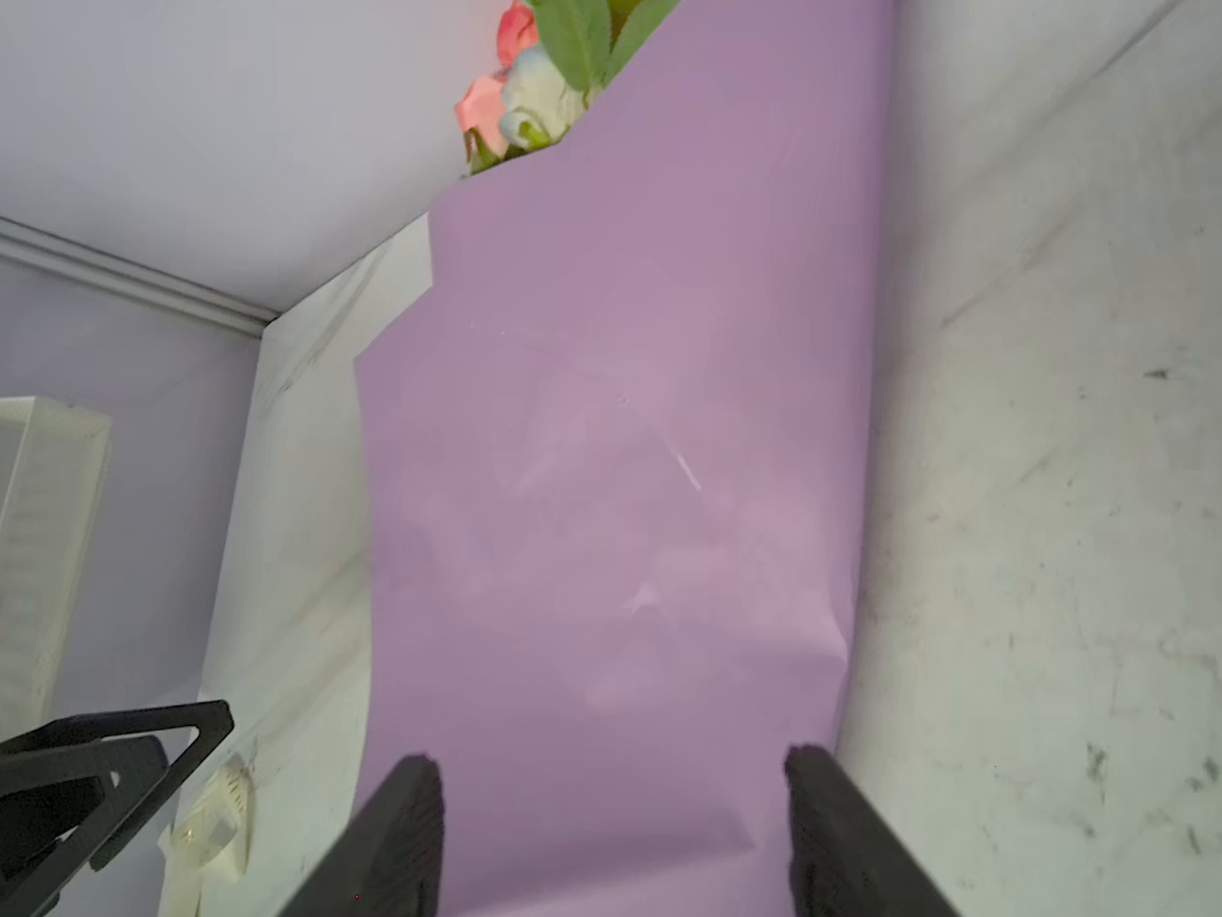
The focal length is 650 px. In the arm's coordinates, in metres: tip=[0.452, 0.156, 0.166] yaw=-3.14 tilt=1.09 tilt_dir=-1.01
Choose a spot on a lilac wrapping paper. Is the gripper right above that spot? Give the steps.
Lilac wrapping paper: at (619, 389)
Going straight down, the gripper lands at: (950, 733)
Offset right in the image ≈ -0.087 m
Offset up in the image ≈ 0.116 m
Image right, in the arm's axes = (cos(yaw), sin(yaw)) = (cos(-3.14), sin(-3.14)) = (-1.000, -0.002)
Image up, in the arm's axes = (-sin(yaw), cos(yaw)) = (0.002, -1.000)
Move = offset right × image right + offset up × image up = -0.087 × (-1.000, -0.002) + 0.116 × (0.002, -1.000) = (0.087, -0.116) m
Goal = tip + move = (0.452, 0.156) + (0.087, -0.116) = (0.539, 0.040) m
Length of the move = √(0.087² + (-0.116)²) = 0.145 m
Lined up (within 0.02 m)? 0.145 ≥ 0.02, so no
